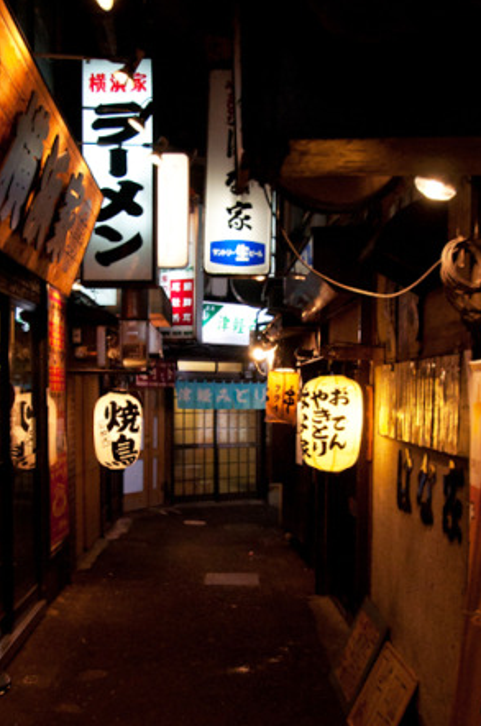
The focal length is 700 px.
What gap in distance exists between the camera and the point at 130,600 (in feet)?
45.3

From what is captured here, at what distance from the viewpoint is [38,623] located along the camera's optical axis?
1195cm

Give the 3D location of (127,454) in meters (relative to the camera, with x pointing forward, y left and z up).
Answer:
(14.56, 2.37, -1.91)

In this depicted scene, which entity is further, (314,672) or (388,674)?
(314,672)

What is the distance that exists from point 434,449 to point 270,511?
1948 cm

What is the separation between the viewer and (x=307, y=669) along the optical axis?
1020cm

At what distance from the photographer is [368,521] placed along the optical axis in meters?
10.4

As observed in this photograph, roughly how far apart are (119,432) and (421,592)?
27.6 ft

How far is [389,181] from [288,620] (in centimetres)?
797

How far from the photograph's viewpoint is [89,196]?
11.9 metres

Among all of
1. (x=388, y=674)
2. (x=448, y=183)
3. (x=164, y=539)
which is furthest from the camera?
(x=164, y=539)

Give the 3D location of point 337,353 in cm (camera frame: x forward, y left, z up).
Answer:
(989, -135, 11)

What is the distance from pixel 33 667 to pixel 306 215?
11.2 metres

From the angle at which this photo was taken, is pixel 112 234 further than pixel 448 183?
Yes

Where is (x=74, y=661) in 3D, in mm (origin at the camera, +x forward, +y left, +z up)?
(10400, 2570, -4601)

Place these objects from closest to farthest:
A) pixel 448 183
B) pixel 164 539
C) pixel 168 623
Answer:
pixel 448 183 < pixel 168 623 < pixel 164 539

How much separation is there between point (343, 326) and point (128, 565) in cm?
818

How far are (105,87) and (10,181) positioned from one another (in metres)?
5.48

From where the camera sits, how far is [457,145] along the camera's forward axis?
419cm

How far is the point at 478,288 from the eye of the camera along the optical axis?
525cm

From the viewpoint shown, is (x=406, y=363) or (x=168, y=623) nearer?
(x=406, y=363)

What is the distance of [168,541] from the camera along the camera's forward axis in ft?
65.7

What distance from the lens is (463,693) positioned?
3919mm
